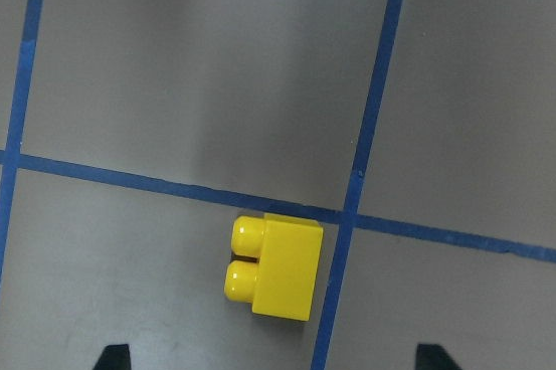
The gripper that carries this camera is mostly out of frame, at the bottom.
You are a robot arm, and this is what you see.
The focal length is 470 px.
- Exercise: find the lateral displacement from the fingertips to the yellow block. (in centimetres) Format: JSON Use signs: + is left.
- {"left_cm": -1.2}
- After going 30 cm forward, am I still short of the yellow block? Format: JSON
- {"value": false}
